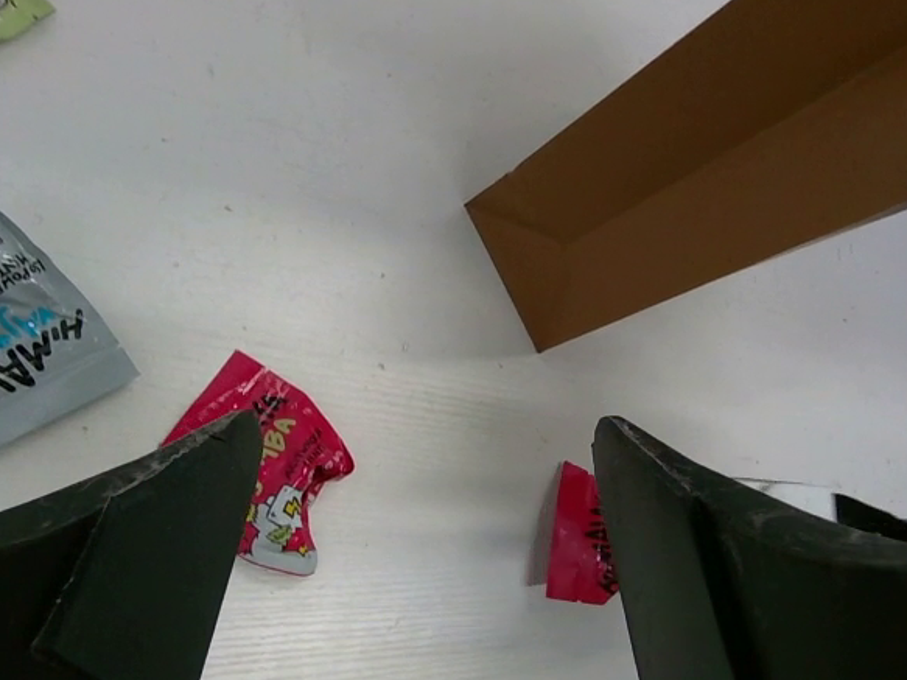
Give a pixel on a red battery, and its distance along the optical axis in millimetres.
The camera can't see the red battery from here.
